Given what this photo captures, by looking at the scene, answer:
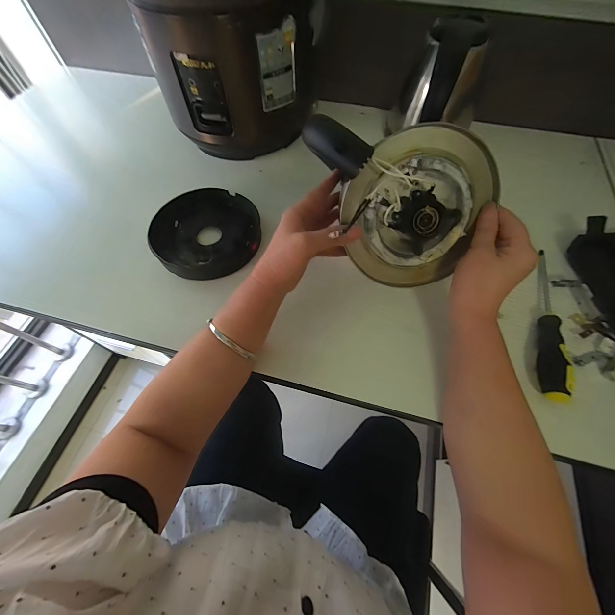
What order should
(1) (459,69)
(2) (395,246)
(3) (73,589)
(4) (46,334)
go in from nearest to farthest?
(3) (73,589) < (2) (395,246) < (1) (459,69) < (4) (46,334)

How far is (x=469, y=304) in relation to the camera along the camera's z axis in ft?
0.903

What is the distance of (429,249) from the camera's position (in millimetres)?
304

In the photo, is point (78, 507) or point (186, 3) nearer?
point (78, 507)

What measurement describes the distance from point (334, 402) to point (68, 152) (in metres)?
1.156

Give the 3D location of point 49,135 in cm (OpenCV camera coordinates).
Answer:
(-71.5, -47.7, 78.7)

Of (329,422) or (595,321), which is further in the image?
(329,422)

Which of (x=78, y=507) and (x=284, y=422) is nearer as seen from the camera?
(x=78, y=507)

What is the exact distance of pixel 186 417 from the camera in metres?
0.284

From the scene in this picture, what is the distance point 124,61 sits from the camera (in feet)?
2.613

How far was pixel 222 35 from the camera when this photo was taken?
0.387m

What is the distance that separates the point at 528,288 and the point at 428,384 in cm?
21.3

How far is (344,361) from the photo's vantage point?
34.8 centimetres

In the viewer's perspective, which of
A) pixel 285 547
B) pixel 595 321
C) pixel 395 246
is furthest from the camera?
pixel 595 321

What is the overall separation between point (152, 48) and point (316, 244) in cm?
40.0

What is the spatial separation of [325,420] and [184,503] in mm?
624

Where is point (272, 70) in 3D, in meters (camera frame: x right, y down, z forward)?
(-0.048, -0.331, 0.396)

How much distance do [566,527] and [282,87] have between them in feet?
1.965

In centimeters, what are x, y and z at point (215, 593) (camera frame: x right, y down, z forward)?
(-6.0, 18.6, 18.4)

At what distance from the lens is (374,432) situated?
58.4 centimetres

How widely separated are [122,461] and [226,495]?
0.812 feet

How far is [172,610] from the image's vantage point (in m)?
0.173

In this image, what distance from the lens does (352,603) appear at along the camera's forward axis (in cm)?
21.4
